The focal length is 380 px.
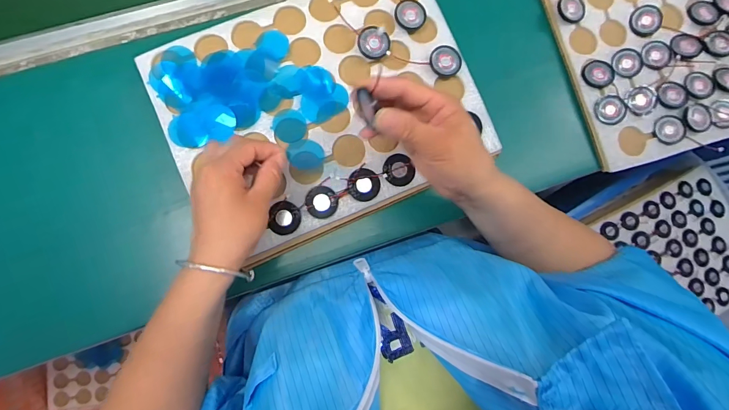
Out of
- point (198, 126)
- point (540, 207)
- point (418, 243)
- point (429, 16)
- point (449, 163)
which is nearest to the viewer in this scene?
point (449, 163)

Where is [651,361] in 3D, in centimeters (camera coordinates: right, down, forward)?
(16.0, 8.8, 21.1)

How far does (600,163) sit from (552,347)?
0.288 meters

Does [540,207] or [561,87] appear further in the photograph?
[561,87]

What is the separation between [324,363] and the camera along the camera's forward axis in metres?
0.268

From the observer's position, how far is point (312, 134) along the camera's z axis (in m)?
0.397

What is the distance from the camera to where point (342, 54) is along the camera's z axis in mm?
411

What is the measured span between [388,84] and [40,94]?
0.430 metres

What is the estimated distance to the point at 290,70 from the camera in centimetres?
39.4

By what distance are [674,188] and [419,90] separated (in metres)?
0.696

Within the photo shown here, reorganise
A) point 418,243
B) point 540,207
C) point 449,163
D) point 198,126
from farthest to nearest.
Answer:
point 418,243 → point 198,126 → point 540,207 → point 449,163

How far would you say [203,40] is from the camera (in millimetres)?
401

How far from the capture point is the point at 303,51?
1.340 feet

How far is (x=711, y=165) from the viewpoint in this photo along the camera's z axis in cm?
76.8

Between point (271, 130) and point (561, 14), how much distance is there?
373 mm

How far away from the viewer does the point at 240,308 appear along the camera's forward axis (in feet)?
1.576

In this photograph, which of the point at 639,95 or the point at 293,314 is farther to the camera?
the point at 639,95

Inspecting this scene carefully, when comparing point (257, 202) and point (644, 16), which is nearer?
point (257, 202)

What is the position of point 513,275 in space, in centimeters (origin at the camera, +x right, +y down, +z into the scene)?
(12.0, 5.7, 30.5)

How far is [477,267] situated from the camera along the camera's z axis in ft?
1.019

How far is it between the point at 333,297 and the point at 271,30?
0.289 meters

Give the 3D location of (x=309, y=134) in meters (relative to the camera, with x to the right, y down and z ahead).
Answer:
(-0.057, -0.074, 0.396)

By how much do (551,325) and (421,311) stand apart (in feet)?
0.297
